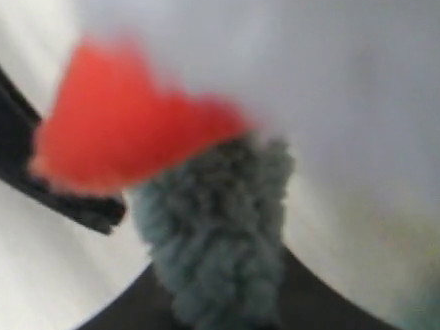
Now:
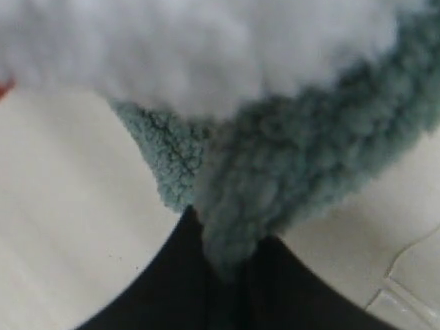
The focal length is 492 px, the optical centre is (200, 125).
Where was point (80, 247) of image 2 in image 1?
[136, 255]
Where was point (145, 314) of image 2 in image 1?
on the gripper
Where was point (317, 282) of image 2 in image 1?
on the gripper
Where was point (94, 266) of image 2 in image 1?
hidden
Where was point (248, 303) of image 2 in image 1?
on the gripper
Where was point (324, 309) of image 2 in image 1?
on the gripper
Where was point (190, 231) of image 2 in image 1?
on the gripper
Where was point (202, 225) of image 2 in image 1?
on the gripper
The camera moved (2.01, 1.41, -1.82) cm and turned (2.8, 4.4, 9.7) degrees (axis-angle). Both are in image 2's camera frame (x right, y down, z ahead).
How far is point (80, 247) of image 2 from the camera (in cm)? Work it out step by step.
Same point in image 1: (136, 255)
Lens distortion: small
With the camera's turn undone = (136, 255) rotated by (-2.8, -4.4, -9.7) degrees = (122, 295)
Parallax in y = 295 - 247 = 48 px
Pixels from centre = 295 - 125 = 170 px
Depth = (focal length * move down - pixels from centre * move ahead) / parallax = (492 * 1.41 - 170 * (-1.82)) / 48 = (693.72 - (-309.4)) / 48 = 1003.12 / 48 = 20.9 cm
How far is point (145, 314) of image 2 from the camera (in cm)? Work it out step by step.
Same point in image 1: it moves with the camera, so can't triangulate
Depth by eye: about 7.0 cm
